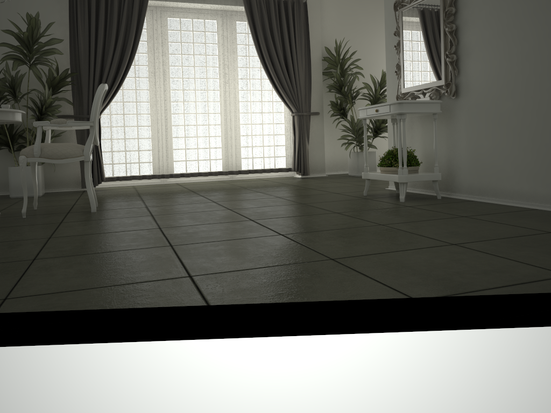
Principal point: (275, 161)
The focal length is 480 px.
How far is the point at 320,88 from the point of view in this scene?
23.7ft

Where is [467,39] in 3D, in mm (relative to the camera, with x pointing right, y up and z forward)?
(1505, 959, 3728)

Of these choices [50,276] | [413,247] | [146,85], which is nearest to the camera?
[50,276]

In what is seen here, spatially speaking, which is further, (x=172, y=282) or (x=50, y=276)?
(x=50, y=276)

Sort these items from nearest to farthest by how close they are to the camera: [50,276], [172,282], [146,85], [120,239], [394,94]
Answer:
[172,282] < [50,276] < [120,239] < [394,94] < [146,85]

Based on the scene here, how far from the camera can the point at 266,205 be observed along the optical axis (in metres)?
3.85

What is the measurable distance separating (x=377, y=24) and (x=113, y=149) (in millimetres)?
4656

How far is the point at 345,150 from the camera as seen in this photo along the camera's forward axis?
25.3 feet

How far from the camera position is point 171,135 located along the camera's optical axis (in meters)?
6.50

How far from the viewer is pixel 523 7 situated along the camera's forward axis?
127 inches

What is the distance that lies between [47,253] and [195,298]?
115 centimetres

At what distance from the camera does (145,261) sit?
2.06 m

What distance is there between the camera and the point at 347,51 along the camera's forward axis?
713 cm

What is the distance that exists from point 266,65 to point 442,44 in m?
3.25

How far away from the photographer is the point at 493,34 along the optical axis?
347 cm

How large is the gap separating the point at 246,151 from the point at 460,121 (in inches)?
137

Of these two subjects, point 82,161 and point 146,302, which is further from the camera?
point 82,161

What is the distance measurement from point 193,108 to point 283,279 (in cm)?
511

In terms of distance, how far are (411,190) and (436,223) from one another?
5.94ft

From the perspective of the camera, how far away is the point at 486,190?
3.60 meters

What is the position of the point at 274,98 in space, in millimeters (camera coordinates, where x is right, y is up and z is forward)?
(-12, 915, 6905)

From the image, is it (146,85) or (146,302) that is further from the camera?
(146,85)

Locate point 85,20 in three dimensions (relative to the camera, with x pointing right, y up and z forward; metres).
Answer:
(-2.37, 1.76, 5.92)
